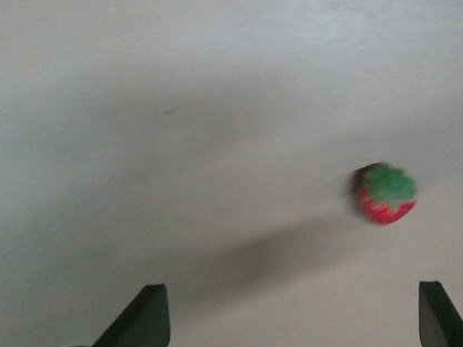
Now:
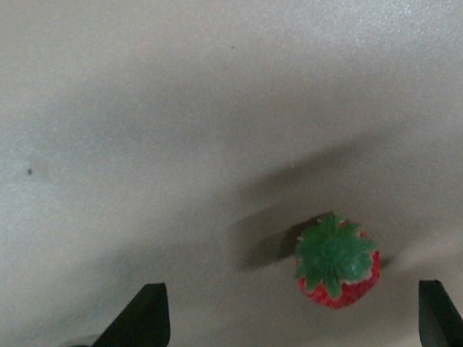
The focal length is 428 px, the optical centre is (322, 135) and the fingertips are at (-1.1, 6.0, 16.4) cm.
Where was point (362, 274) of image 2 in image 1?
[411, 198]
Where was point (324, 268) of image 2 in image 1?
[388, 192]
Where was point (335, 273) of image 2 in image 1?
[396, 196]
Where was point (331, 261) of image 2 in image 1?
[393, 188]
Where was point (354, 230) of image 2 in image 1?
[404, 172]
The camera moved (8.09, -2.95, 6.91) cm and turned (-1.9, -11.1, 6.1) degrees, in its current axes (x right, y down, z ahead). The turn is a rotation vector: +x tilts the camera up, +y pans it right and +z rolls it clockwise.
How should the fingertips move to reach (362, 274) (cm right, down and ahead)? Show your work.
In image 1: (411, 198)
Lens distortion: small
With the camera's turn undone = (411, 198) rotated by (1.9, 11.1, -6.1) degrees = (508, 172)
Parallax in x = 508 - 362 = 146 px
Pixels from centre = 508 - 322 = 186 px
Depth = (focal length * move right - pixels from centre * move ahead) / parallax = (428 * 8.09 - 186 * 6.91) / 146 = (3462.52 - 1285.26) / 146 = 2177.26 / 146 = 14.9 cm
Right of the camera = (x - centre x) * depth / focal length = (362 - 322) * 14.9 / 428 = 1.4 cm
Down from the camera = (y - centre y) * depth / focal length = (274 - 135) * 14.9 / 428 = 4.8 cm
From the fingertips = (right, down, depth) - fingertips = (1.4, 4.8, 14.9) - (-1.1, 6.0, 16.4) = (2.5, -1.2, -1.5) cm
Between the fingers? maybe
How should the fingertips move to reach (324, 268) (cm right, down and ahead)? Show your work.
In image 1: (388, 192)
Lens distortion: small
With the camera's turn undone = (388, 192) rotated by (1.9, 11.1, -6.1) degrees = (481, 168)
Parallax in x = 481 - 324 = 157 px
Pixels from centre = 481 - 322 = 159 px
Depth = (focal length * move right - pixels from centre * move ahead) / parallax = (428 * 8.09 - 159 * 6.91) / 157 = (3462.52 - 1098.69) / 157 = 2363.83 / 157 = 15.1 cm
Right of the camera = (x - centre x) * depth / focal length = (324 - 322) * 15.1 / 428 = 0.1 cm
Down from the camera = (y - centre y) * depth / focal length = (268 - 135) * 15.1 / 428 = 4.7 cm
From the fingertips = (right, down, depth) - fingertips = (0.1, 4.7, 15.1) - (-1.1, 6.0, 16.4) = (1.2, -1.3, -1.3) cm
Between the fingers? maybe
